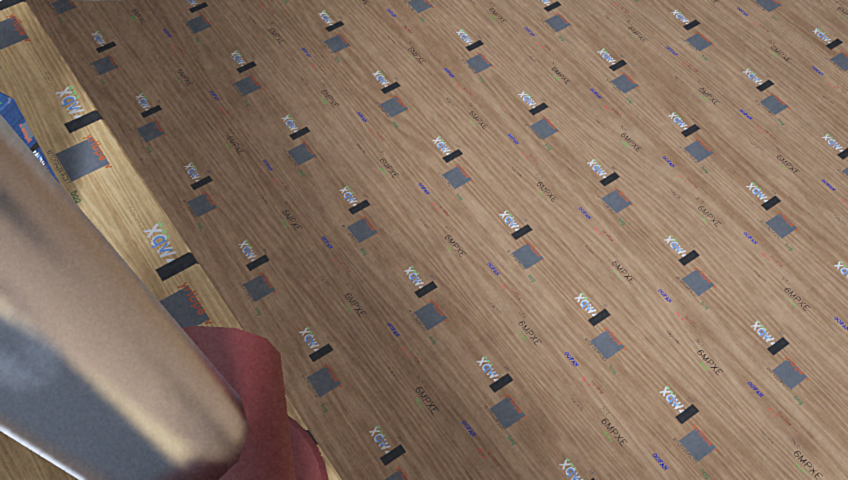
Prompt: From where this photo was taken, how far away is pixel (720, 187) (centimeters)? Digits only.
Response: 150.8

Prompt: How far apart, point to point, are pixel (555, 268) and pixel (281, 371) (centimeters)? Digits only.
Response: 95.7

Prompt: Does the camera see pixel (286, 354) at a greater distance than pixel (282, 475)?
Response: yes

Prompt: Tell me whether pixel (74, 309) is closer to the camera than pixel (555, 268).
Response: yes

